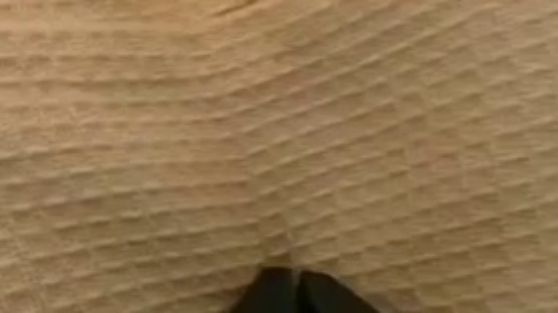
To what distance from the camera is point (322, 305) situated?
3.48 inches

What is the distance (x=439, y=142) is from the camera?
0.11 m

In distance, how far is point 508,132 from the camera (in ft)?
0.36

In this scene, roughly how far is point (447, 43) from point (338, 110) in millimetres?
21

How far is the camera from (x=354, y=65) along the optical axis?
0.11m

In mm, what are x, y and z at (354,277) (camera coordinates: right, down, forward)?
(13, 21, 111)

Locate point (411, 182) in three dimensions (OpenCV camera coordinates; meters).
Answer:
(0.022, 0.005, 0.112)

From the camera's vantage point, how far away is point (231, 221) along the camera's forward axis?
0.365 feet

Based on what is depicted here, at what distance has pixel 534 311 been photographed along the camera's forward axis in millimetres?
107

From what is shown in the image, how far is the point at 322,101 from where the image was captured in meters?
0.11

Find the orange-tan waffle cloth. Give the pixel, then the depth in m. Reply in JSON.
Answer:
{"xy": [85, 180], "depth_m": 0.103}

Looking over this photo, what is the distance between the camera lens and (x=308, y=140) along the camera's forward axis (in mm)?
115

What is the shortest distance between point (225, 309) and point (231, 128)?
0.03m

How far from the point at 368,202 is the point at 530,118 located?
29 millimetres

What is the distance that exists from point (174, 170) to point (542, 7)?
6.6 cm
